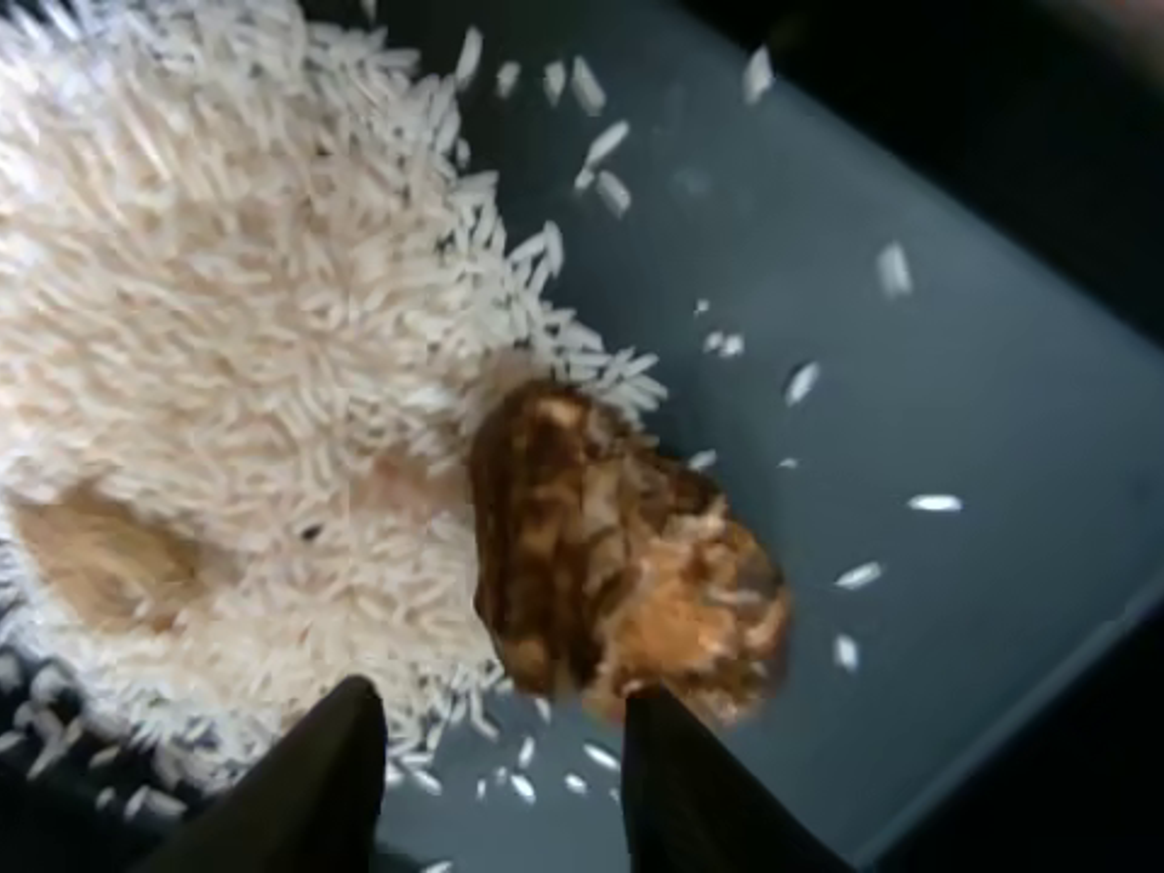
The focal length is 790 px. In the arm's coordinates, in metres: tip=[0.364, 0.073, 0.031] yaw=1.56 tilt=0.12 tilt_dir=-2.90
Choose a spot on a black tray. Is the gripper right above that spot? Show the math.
Black tray: pixel (1041, 415)
Spot straight below the gripper: (508, 580)
Error right in the picture ≈ 0.077 m
Error up in the picture ≈ 0.030 m
Picture right, in the arm's axes = (cos(yaw), sin(yaw)) = (cos(1.56), sin(1.56)) = (0.011, 1.000)
Picture up, in the arm's axes = (-sin(yaw), cos(yaw)) = (-1.000, 0.011)
Move = error right × picture right + error up × picture up = 0.077 × (0.011, 1.000) + 0.030 × (-1.000, 0.011) = (-0.029, 0.077) m
Goal = tip + move = (0.364, 0.073) + (-0.029, 0.077) = (0.335, 0.150) m
Distance to move = √((-0.029)² + 0.077²) = 0.082 m
Lined up (within 0.02 m)? 0.082 ≥ 0.02, so no
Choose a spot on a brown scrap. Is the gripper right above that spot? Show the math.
Brown scrap: pixel (614, 558)
Spot straight below the gripper: (508, 580)
Error right in the picture ≈ 0.013 m
Error up in the picture ≈ 0.019 m
Picture right, in the arm's axes = (cos(yaw), sin(yaw)) = (cos(1.56), sin(1.56)) = (0.011, 1.000)
Picture up, in the arm's axes = (-sin(yaw), cos(yaw)) = (-1.000, 0.011)
Move = error right × picture right + error up × picture up = 0.013 × (0.011, 1.000) + 0.019 × (-1.000, 0.011) = (-0.019, 0.013) m
Goal = tip + move = (0.364, 0.073) + (-0.019, 0.013) = (0.345, 0.086) m
Distance to move = √((-0.019)² + 0.013²) = 0.023 m
Lined up (within 0.02 m)? 0.023 ≥ 0.02, so no
